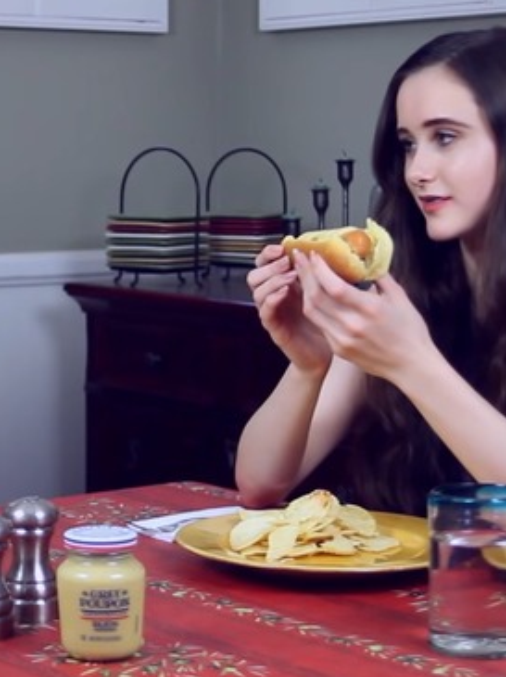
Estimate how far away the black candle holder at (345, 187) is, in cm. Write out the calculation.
Edges: (345, 156), (345, 225)
Real span ≈ 14.5 cm
Apparent span = 225 − 156 = 69 px
Focal length ≈ 1730 px
Distance from the camera = focal length × real span / apparent span = 1730 × 14.5 / 69 = 363.6 cm
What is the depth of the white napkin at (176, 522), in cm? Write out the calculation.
Edges: (135, 530), (242, 509)
Real span ≈ 11.5 cm
Apparent span = √((242 − 135)² + (530 − 509)²) = 109 px
Distance from the camera = focal length × real span / apparent span = 1730 × 11.5 / 109 = 182.5 cm
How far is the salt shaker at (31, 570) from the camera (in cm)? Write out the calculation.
Edges: (31, 495), (31, 628)
Real span ≈ 11.2 cm
Apparent span = 628 − 495 = 133 px
Distance from the camera = focal length × real span / apparent span = 1730 × 11.2 / 133 = 145.7 cm
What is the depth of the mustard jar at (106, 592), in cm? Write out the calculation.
Edges: (101, 523), (101, 661)
Real span ≈ 10.4 cm
Apparent span = 661 − 523 = 138 px
Distance from the camera = focal length × real span / apparent span = 1730 × 10.4 / 138 = 130.4 cm
